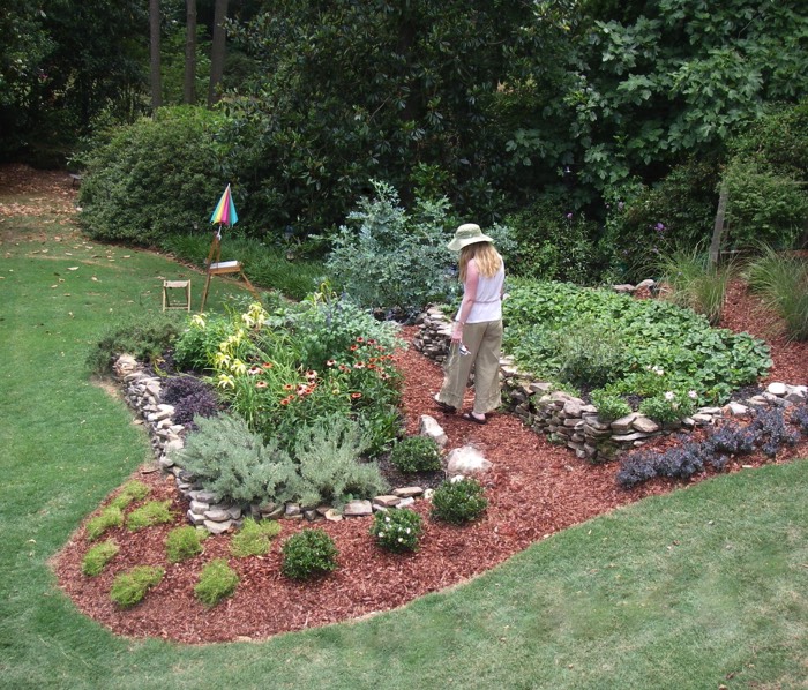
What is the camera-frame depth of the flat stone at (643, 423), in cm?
619.9
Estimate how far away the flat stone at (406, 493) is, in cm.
600.8
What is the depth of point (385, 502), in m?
5.92
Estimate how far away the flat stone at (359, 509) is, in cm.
582.8
